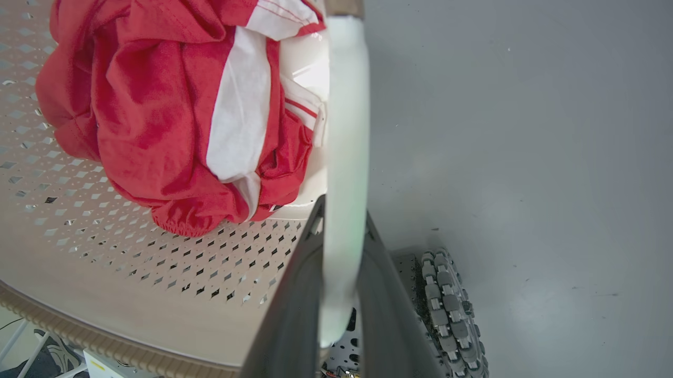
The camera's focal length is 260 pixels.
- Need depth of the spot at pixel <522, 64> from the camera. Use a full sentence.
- The distance from the camera to the spot at pixel <522, 64> is 0.19 meters.
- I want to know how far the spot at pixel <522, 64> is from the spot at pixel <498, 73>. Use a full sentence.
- The segment joining the spot at pixel <522, 64> and the spot at pixel <498, 73> has a length of 0.02 meters.
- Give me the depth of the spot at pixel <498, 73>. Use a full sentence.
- The distance between the lens and the spot at pixel <498, 73> is 0.19 meters.
